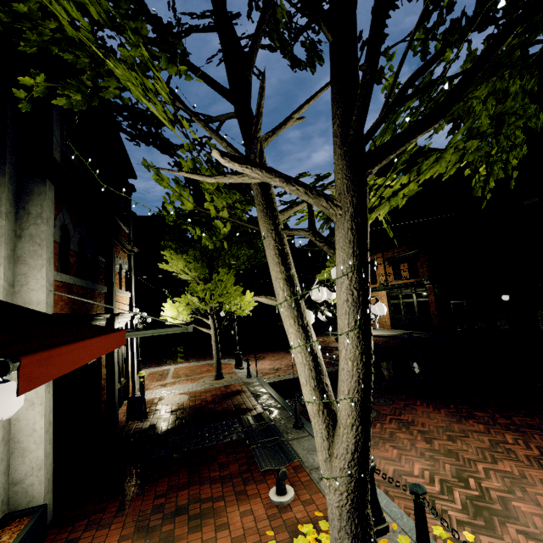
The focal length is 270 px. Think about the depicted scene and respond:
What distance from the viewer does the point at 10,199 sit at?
4.71m

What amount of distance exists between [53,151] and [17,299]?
282cm

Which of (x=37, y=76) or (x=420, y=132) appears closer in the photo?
(x=420, y=132)

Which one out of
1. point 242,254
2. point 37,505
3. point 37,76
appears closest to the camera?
point 37,76

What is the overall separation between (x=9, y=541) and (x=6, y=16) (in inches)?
246

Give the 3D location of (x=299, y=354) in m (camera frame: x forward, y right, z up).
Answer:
(3.23, 0.33, -0.98)

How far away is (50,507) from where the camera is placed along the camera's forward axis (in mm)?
4578

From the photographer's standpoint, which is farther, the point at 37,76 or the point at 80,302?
the point at 80,302

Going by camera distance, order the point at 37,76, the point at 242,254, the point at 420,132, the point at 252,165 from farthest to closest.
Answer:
the point at 242,254
the point at 37,76
the point at 420,132
the point at 252,165

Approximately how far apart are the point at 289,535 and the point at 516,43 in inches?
238

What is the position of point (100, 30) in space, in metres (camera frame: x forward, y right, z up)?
(4.24, -2.67, 3.77)

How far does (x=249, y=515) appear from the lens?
14.0ft

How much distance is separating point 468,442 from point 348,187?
260 inches

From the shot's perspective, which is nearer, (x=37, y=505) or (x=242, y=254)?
(x=37, y=505)

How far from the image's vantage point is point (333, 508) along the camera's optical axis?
275 centimetres

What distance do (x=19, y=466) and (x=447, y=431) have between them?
8502mm

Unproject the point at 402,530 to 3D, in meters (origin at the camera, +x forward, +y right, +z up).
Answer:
(3.70, 1.78, -3.53)

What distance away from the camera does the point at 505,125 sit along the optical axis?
3686mm

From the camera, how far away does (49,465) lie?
4621 mm

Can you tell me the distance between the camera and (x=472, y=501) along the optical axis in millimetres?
4281

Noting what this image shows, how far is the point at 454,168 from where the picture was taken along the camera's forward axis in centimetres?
197

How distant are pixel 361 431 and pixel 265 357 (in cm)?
1554

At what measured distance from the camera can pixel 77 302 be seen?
653 cm
